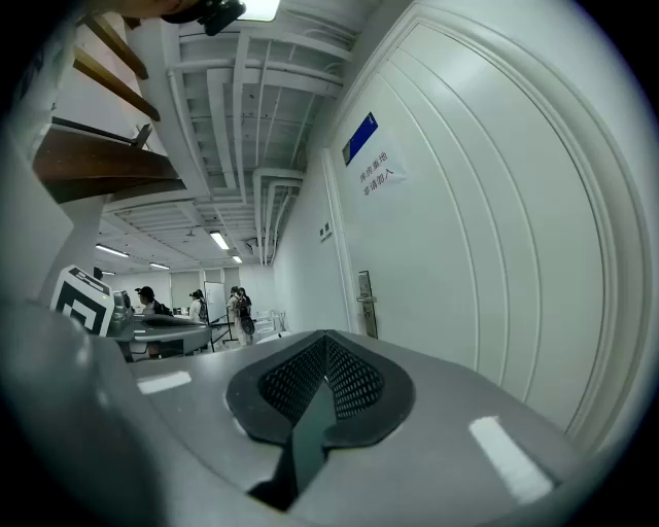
Let me know the depth of point column 195, row 284. [millimetres] No need to be exact. Number only.
3431

Depth check: which is nearer the camera, the lock plate at column 366, row 302 or point column 243, row 209?
lock plate at column 366, row 302

How far away does point column 289, row 393 sit from the point where this was shot, in millimetres? No need to be exact. Number only.
70

